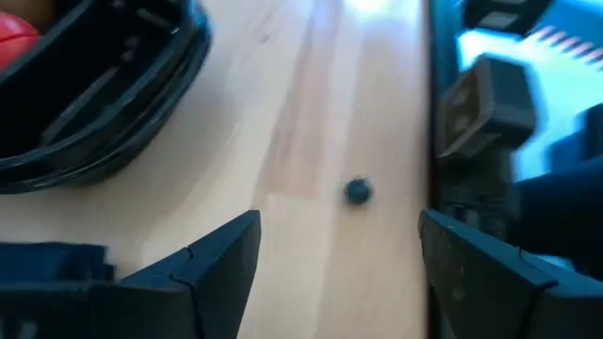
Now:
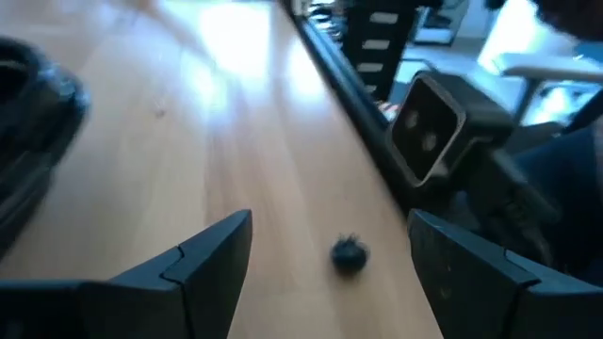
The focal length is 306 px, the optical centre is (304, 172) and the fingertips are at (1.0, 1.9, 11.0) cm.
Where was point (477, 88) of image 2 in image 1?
[529, 86]
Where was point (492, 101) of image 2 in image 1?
[530, 102]
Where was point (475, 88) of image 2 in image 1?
[528, 84]
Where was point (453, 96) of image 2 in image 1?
[493, 90]
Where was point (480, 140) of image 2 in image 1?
[498, 136]
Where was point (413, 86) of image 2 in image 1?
[472, 66]
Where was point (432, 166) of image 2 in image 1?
[452, 144]
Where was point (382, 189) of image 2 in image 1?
[418, 146]
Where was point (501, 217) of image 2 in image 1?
[481, 202]
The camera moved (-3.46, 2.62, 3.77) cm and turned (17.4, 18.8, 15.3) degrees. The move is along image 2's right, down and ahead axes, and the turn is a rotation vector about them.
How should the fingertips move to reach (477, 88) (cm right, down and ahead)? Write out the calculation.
Match in image 1: (529, 86)
Lens distortion: small
Corrected for the turn = (529, 86) rotated by (-17.4, -18.8, -15.3) degrees = (381, 153)
Parallax in x = 381 − 477 = -96 px
Pixels from centre = 381 − 304 = 77 px
Depth = (focal length × move right − pixels from centre × move ahead) / parallax = (306 × (-3.46) − 77 × 3.77) / (-96) = (-1058.76 − 290.29) / (-96) = -1349.05 / (-96) = 14.1 cm
Right of the camera = (x − centre x) × depth / focal length = (477 − 304) × 14.1 / 306 = 8.0 cm
Down from the camera = (y − centre y) × depth / focal length = (88 − 172) × 14.1 / 306 = -3.9 cm
Offset = (right, down, depth) − fingertips = (8.0, -3.9, 14.1) − (1.0, 1.9, 11.0) = (7.0, -5.8, 3.1) cm
Would the fingertips close on that exact spot? no
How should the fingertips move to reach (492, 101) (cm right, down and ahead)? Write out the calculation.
Match in image 1: (530, 102)
Lens distortion: small
Corrected for the turn = (530, 102) rotated by (-17.4, -18.8, -15.3) degrees = (387, 164)
Parallax in x = 387 − 492 = -105 px
Pixels from centre = 387 − 304 = 83 px
Depth = (focal length × move right − pixels from centre × move ahead) / parallax = (306 × (-3.46) − 83 × 3.77) / (-105) = (-1058.76 − 312.91) / (-105) = -1371.67 / (-105) = 13.1 cm
Right of the camera = (x − centre x) × depth / focal length = (492 − 304) × 13.1 / 306 = 8.0 cm
Down from the camera = (y − centre y) × depth / focal length = (101 − 172) × 13.1 / 306 = -3.0 cm
Offset = (right, down, depth) − fingertips = (8.0, -3.0, 13.1) − (1.0, 1.9, 11.0) = (7.0, -4.9, 2.1) cm
Would the fingertips close on that exact spot? no
